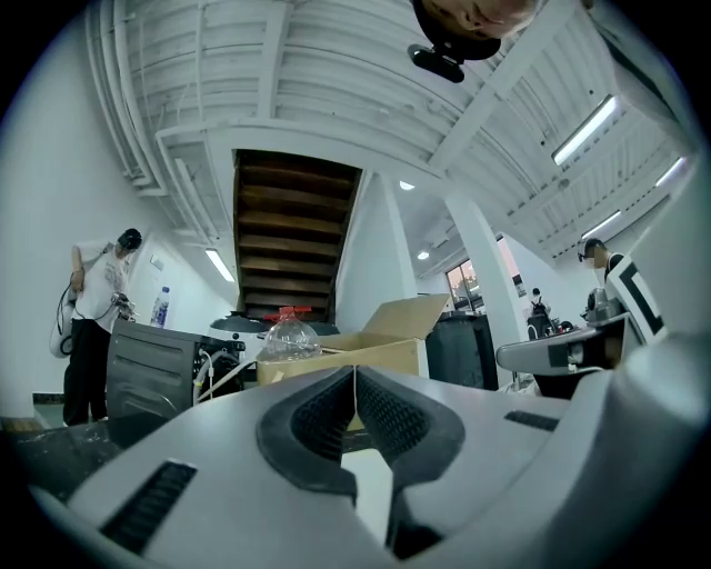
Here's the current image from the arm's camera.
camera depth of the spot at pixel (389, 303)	1086 millimetres
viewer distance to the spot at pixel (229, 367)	724 millimetres
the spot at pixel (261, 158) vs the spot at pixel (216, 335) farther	the spot at pixel (261, 158)
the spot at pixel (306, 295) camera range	2336 millimetres
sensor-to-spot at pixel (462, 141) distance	1113 millimetres
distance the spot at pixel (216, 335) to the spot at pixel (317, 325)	868 millimetres
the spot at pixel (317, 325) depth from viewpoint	1535 millimetres
